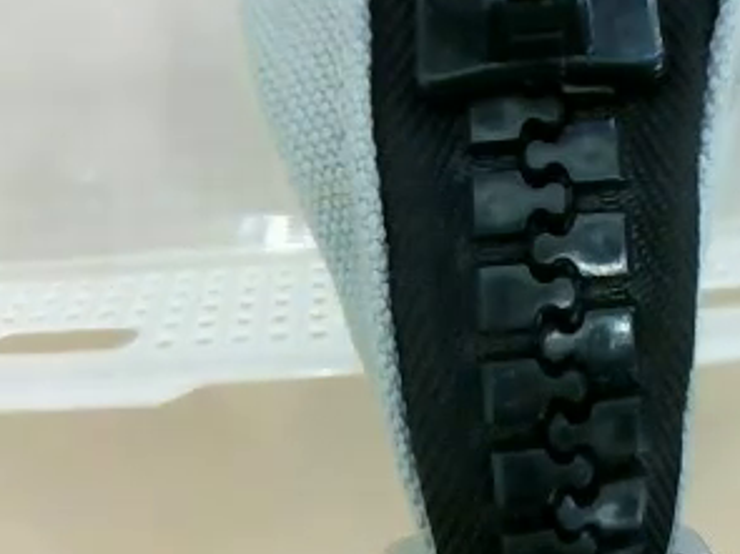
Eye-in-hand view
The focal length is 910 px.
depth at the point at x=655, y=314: 0.075 m
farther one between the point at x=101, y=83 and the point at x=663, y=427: the point at x=101, y=83
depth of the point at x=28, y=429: 0.358 m
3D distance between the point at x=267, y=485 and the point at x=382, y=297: 0.304 m
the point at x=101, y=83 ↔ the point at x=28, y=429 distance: 0.146 m
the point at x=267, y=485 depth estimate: 0.369 m
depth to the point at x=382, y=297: 0.080 m
